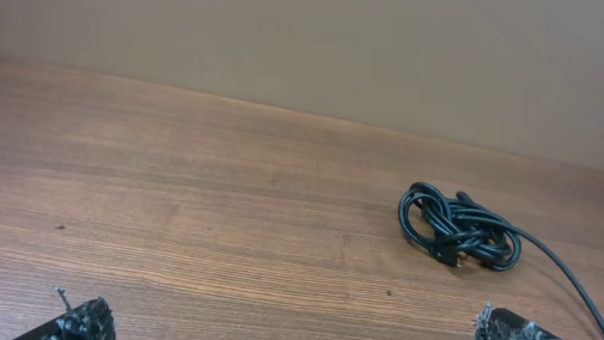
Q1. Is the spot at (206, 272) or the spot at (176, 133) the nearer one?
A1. spot at (206, 272)

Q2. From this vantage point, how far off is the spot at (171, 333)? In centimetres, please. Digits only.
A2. 26.2

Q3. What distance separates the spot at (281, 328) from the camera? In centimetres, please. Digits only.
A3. 28.2

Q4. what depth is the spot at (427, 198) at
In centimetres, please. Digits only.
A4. 39.9

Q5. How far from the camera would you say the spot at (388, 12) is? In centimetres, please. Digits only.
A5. 55.0

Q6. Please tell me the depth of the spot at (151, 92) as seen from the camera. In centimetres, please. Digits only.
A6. 57.5

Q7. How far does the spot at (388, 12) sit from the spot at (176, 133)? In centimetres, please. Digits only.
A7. 33.4

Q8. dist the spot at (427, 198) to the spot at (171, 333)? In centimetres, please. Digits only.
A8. 27.2

